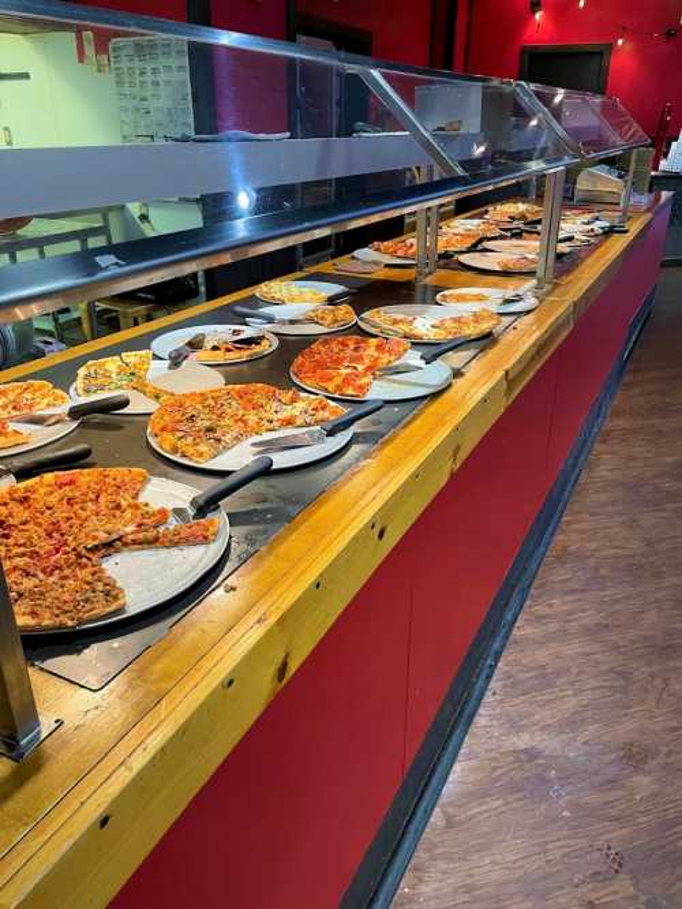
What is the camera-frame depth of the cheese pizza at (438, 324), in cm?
199.8
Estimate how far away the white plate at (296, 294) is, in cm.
237.9
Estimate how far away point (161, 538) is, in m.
0.972
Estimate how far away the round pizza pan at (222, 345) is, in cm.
183.2
